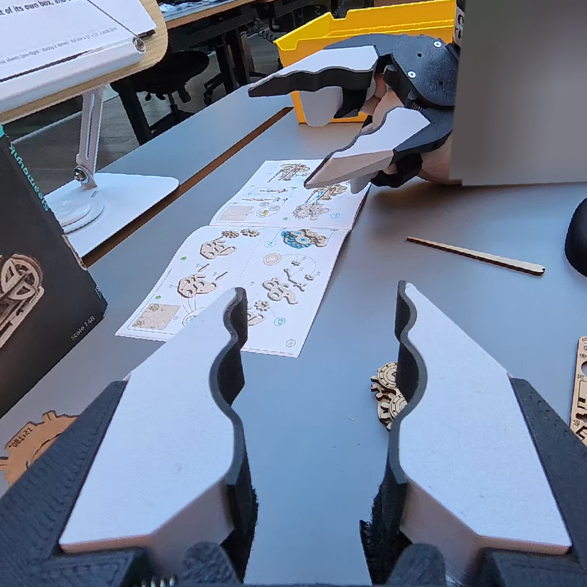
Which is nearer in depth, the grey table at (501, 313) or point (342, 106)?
the grey table at (501, 313)
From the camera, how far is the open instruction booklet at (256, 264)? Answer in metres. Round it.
around 0.34 m
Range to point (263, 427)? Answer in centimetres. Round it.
around 22 cm
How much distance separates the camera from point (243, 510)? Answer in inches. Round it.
around 3 in
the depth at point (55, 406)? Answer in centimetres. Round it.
around 27 cm
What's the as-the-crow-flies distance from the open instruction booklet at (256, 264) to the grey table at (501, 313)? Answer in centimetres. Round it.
around 19 cm
